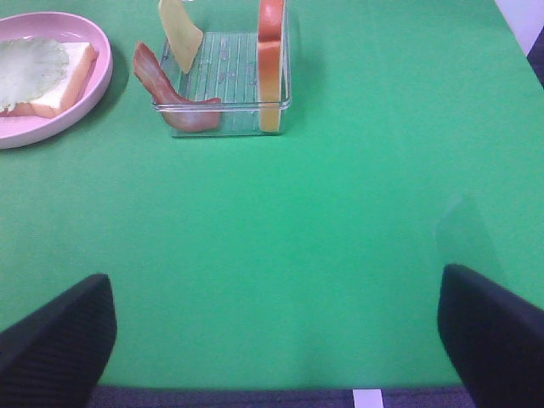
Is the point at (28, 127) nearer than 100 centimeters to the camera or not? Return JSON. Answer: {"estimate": true}
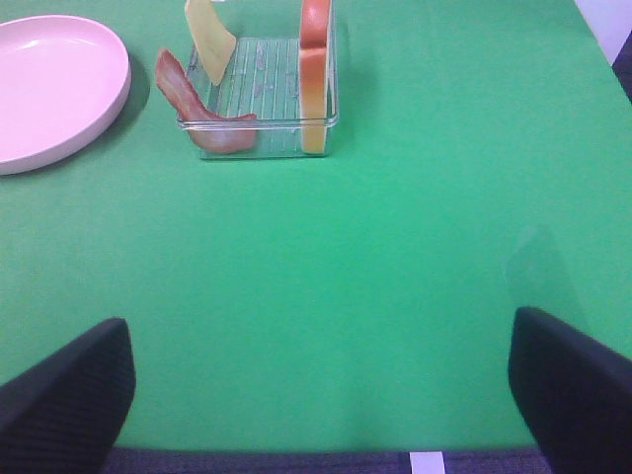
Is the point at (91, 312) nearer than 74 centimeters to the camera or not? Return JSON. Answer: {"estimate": true}
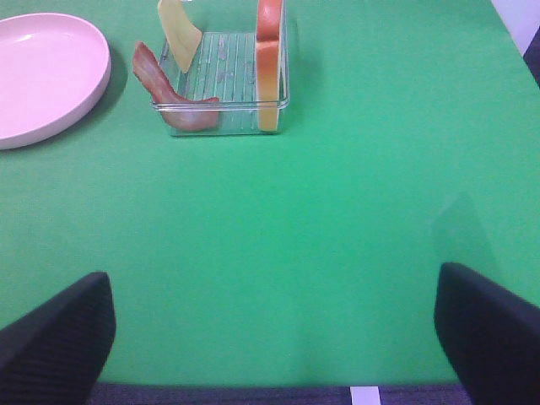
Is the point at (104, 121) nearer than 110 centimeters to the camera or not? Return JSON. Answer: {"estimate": true}
